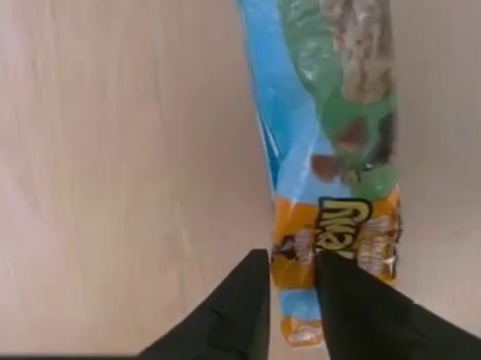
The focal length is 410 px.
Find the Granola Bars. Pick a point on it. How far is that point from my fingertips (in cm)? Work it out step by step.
Where the fingertips would meet: at (289, 276), depth ≈ 10.9 cm
Granola Bars: at (332, 130), depth ≈ 9.1 cm
Ahead = object depth - fingertip depth = 9.1 - 10.9 = -1.8 cm
Right of the fingertips ≈ 0.8 cm
Down from the fingertips ≈ -3.5 cm
Total distance = sqrt(ahead^2 + right^2 + down^2) = sqrt((-1.8)^2 + 0.8^2 + (-3.5)^2) = 4.0 cm
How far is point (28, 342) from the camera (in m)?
0.165
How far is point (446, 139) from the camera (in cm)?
10.3
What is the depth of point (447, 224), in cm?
11.2
